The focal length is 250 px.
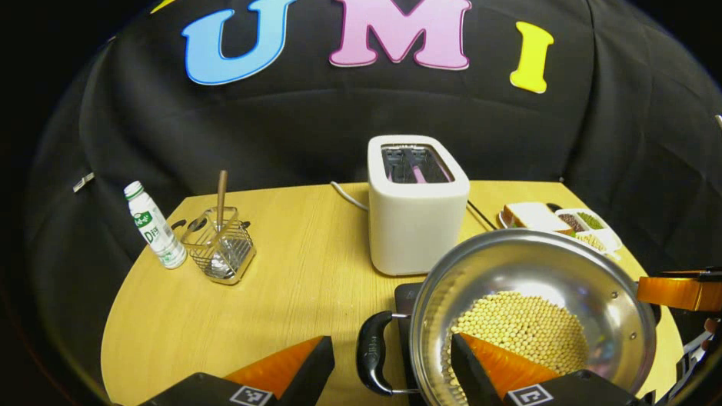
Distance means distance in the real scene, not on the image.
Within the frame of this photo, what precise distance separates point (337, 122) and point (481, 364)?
0.661m

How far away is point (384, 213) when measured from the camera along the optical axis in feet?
0.953

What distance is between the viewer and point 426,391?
0.104 metres

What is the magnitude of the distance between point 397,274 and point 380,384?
0.241 m

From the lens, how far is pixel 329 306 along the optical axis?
0.322m

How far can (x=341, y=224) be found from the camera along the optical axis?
0.481 meters

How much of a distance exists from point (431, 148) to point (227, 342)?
0.466 m

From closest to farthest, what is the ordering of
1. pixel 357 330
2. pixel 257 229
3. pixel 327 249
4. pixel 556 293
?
1. pixel 556 293
2. pixel 357 330
3. pixel 327 249
4. pixel 257 229

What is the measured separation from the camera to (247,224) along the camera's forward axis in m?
0.498

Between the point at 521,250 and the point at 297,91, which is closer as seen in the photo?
the point at 521,250

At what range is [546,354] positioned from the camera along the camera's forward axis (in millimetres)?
152

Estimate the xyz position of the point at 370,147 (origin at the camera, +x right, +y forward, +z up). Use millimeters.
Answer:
(13, 394, 102)

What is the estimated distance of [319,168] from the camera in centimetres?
72.1

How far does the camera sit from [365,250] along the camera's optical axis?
41.7 centimetres

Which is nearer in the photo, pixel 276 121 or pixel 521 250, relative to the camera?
pixel 521 250

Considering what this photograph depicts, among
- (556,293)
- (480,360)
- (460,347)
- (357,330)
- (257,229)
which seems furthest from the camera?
(257,229)

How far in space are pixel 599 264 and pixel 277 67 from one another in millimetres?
759

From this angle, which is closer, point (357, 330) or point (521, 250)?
point (521, 250)

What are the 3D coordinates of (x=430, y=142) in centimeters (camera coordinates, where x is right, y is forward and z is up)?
(11.7, 40.9, 12.1)

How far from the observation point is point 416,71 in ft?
1.842

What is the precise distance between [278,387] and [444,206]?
25.9 cm

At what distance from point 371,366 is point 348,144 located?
636mm

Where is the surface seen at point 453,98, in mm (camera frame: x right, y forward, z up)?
(242, 607, 342)
